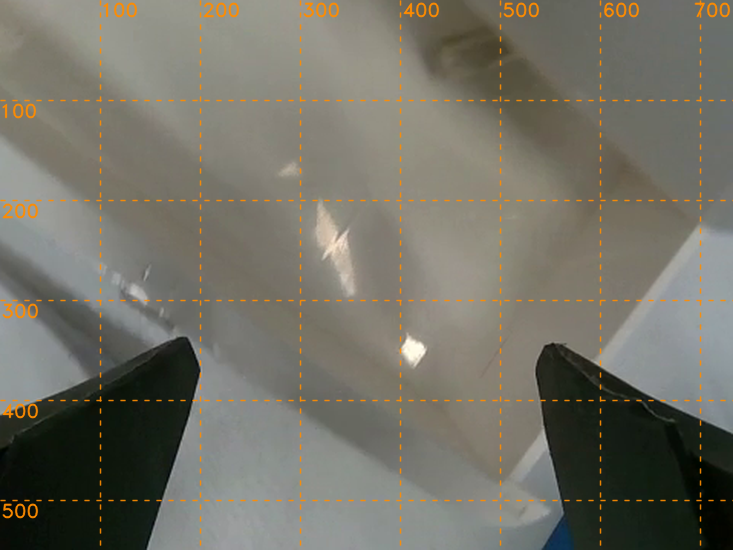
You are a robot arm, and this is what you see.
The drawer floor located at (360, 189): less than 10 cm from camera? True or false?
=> false
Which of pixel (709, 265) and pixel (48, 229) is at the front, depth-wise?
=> pixel (48, 229)
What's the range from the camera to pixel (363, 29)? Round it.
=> 23 cm
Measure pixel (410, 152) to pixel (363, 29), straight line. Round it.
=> 5 cm
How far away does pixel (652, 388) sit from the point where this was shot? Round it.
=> 27 cm
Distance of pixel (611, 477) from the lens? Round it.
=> 10 cm
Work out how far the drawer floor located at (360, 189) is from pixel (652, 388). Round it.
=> 16 cm
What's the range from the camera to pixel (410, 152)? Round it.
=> 24 cm
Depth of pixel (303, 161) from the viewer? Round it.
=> 23 cm
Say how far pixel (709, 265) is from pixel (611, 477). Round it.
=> 21 cm
